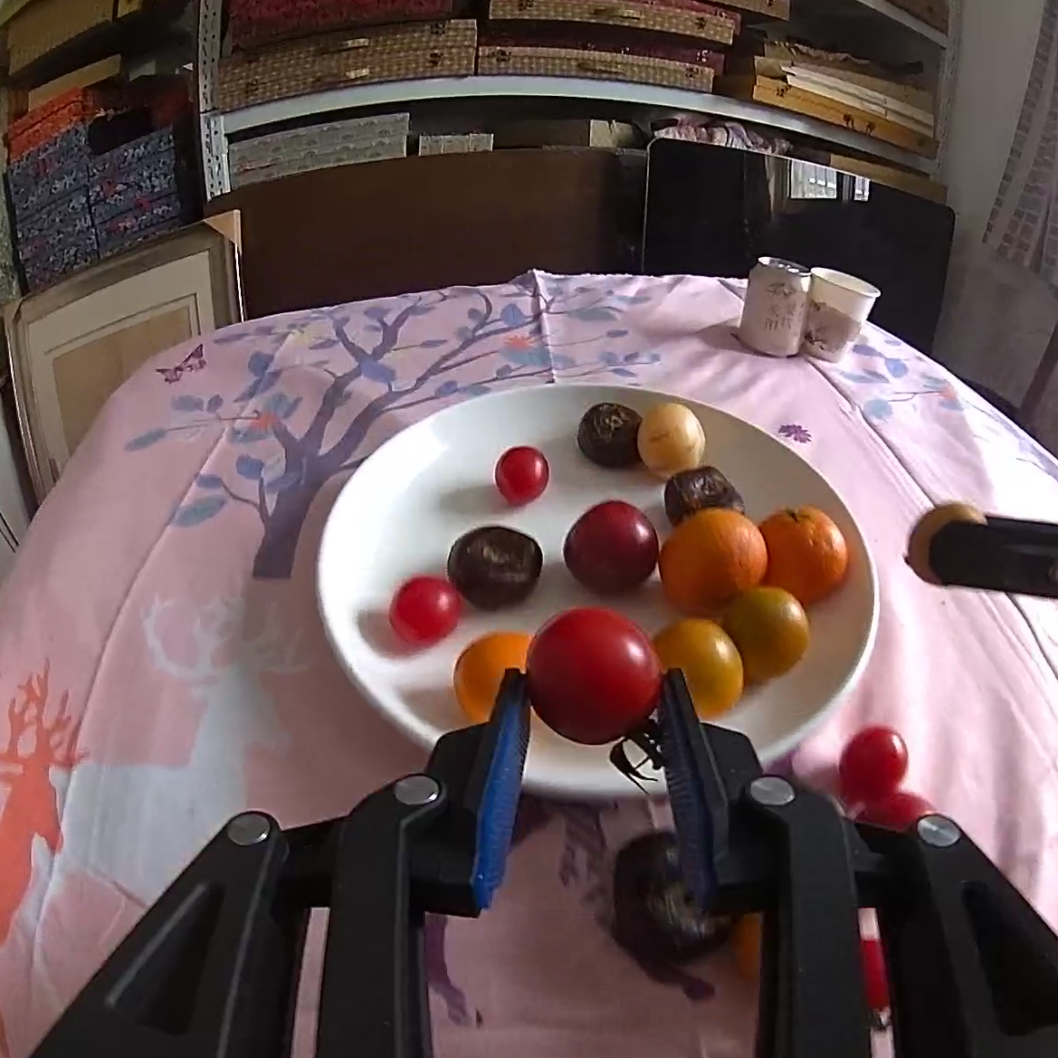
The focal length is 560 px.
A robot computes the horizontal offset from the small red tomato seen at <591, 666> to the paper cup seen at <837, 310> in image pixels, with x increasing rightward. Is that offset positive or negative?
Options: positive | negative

positive

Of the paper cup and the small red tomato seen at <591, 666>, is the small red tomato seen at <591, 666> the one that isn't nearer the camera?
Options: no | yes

no

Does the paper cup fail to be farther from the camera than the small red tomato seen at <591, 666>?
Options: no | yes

no

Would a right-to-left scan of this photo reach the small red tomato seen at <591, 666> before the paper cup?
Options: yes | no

no

